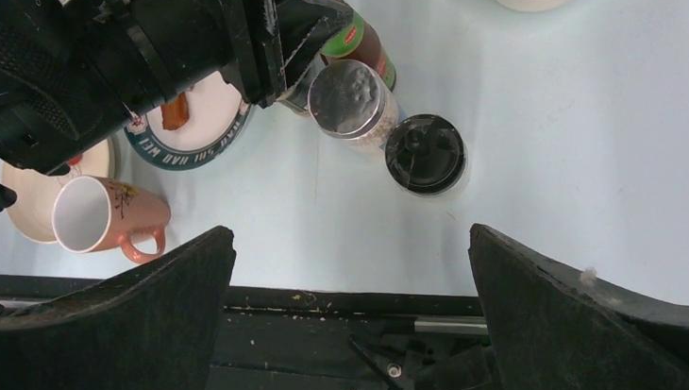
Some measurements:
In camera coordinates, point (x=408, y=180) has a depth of 31.2 cm.
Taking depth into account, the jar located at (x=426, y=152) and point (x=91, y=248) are 35.2 cm apart.
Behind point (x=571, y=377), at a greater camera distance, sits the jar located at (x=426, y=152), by 22.6 cm.
